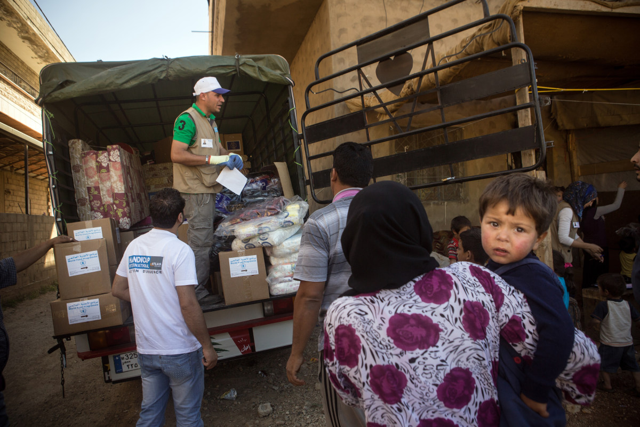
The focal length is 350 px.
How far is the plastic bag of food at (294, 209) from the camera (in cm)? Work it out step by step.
Endpoints: (305, 201), (282, 227)
Real size: about 28.4 cm
Size in the image = sqrt((305 - 282)^2 + (227 - 201)^2) = 35 px
Depth = focal length * real size / size in the image = 350 * 28.4 / 35 = 284.0 cm
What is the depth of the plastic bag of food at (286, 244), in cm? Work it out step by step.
Endpoints: (266, 252), (301, 232)
Real size: about 32.0 cm
Size in the image = sqrt((301 - 266)^2 + (252 - 232)^2) = 40 px
Depth = focal length * real size / size in the image = 350 * 32.0 / 40 = 280.0 cm
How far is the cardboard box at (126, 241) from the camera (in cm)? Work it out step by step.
Endpoints: (120, 232), (121, 256)
Real size: about 22.5 cm
Size in the image = sqrt((121 - 120)^2 + (256 - 232)^2) = 24 px
Depth = focal length * real size / size in the image = 350 * 22.5 / 24 = 328.1 cm
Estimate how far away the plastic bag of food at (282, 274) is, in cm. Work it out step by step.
Endpoints: (267, 275), (294, 271)
Real size: about 21.2 cm
Size in the image = sqrt((294 - 267)^2 + (275 - 271)^2) = 27 px
Depth = focal length * real size / size in the image = 350 * 21.2 / 27 = 274.8 cm
